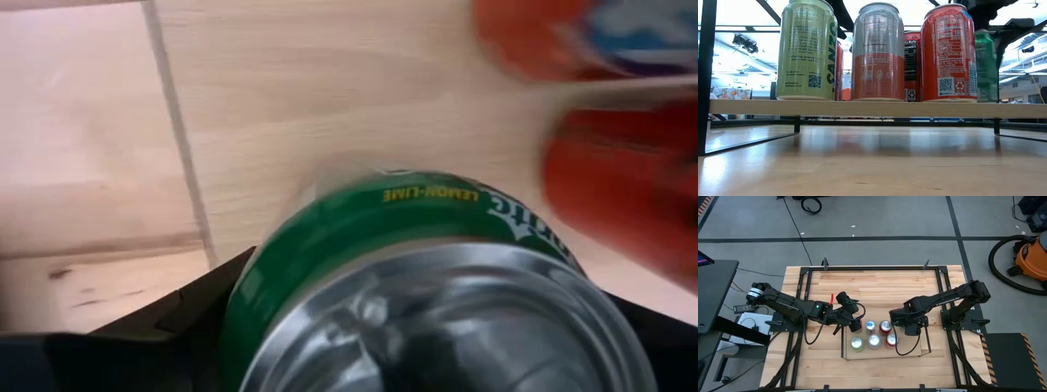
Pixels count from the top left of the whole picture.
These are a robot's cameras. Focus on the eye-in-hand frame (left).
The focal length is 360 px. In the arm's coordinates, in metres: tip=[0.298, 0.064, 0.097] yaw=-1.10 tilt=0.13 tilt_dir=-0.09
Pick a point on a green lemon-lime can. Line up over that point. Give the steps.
Green lemon-lime can: pixel (424, 271)
Where the gripper would land: (380, 257)
Gap right in the picture ≈ -0.002 m
Gap up in the picture ≈ 0.020 m (measured parallel to the ground, though from here the point appears below the landing spot)
Picture right, in the arm's axes = (cos(yaw), sin(yaw)) = (cos(-1.10), sin(-1.10)) = (0.454, -0.891)
Picture up, in the arm's axes = (-sin(yaw), cos(yaw)) = (0.891, 0.454)
Move = gap right × picture right + gap up × picture up = -0.002 × (0.454, -0.891) + 0.020 × (0.891, 0.454) = (0.017, 0.011) m
New position = tip + move = (0.298, 0.064) + (0.017, 0.011) = (0.315, 0.075) m
Distance to move = √(0.017² + 0.011²) = 0.02025 m
Lined up before the move (within 0.02 m)? 0.02025 ≥ 0.02, so no
